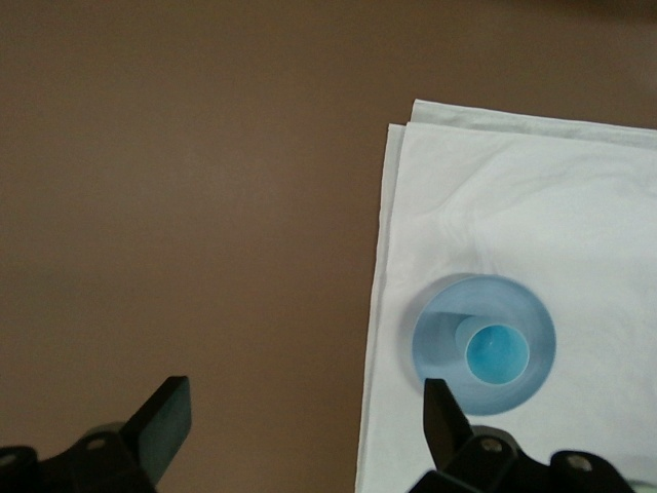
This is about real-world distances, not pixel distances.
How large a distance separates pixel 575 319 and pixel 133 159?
0.662 metres

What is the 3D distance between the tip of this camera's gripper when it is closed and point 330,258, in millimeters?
398

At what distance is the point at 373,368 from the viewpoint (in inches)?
22.35

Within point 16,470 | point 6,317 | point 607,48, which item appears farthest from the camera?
point 6,317

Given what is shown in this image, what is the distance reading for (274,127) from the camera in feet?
1.794

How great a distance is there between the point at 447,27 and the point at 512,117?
151 mm

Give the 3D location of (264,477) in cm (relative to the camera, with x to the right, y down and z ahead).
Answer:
(-9.9, 33.4, 58.3)

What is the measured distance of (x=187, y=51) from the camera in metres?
0.541

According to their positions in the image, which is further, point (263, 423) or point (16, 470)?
point (263, 423)

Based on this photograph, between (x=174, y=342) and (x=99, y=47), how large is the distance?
0.423m

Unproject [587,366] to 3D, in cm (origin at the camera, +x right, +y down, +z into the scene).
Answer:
(36.6, 16.5, 56.4)

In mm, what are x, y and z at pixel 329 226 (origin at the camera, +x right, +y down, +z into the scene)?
(-4, -34, 556)

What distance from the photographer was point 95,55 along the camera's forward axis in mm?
544

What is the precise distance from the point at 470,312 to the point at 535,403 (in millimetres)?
166

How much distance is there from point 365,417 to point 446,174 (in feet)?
1.193

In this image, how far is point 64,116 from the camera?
55.1 centimetres

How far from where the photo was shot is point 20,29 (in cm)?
54.3

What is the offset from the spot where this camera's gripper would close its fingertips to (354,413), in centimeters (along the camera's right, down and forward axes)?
(4.4, 17.3, 40.9)

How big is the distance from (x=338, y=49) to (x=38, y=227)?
49.1cm

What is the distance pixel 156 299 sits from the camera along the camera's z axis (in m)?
0.568

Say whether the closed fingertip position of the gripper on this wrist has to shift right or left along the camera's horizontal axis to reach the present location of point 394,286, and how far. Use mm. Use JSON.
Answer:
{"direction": "right", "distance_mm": 99}

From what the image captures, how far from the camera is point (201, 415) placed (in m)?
0.578

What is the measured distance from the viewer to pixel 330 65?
540 mm

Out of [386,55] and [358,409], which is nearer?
[386,55]

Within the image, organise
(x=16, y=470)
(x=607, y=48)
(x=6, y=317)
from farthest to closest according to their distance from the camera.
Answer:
1. (x=6, y=317)
2. (x=607, y=48)
3. (x=16, y=470)

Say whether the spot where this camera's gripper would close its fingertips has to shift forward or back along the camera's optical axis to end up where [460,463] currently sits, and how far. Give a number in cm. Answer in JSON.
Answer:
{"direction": "back", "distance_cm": 6.7}

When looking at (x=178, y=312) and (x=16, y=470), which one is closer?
(x=16, y=470)
